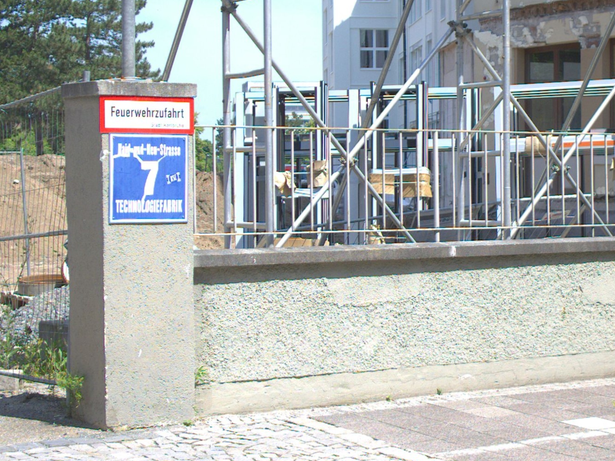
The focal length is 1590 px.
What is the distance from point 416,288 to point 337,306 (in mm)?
601

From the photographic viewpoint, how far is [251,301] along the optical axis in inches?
373

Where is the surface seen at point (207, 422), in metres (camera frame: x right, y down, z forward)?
(-0.59, 1.12, 9.30)

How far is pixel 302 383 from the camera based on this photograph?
9677 mm

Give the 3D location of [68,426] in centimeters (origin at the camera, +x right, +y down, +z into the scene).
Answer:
(-139, 113, 922)

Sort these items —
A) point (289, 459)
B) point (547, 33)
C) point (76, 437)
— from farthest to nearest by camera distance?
point (547, 33)
point (76, 437)
point (289, 459)

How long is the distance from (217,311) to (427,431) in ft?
4.66

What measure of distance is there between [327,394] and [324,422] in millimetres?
371

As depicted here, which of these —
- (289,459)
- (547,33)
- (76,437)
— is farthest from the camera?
(547,33)

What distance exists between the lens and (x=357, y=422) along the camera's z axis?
9447mm

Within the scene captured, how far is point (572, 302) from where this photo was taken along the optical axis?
10827mm

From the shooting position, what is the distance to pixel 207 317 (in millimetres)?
9319

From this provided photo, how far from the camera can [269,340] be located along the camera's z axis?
953 centimetres

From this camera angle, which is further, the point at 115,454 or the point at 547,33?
the point at 547,33

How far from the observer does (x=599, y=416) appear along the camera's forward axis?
967 centimetres

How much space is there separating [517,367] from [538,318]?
37 cm

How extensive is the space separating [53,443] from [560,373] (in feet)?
12.2

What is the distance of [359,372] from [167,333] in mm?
1444

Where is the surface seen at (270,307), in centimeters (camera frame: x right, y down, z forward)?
(-22, 46, 953)

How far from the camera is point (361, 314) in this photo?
9897 mm

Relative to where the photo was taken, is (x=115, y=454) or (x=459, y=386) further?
(x=459, y=386)

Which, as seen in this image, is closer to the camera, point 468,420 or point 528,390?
point 468,420

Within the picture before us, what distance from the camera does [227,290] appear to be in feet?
30.8
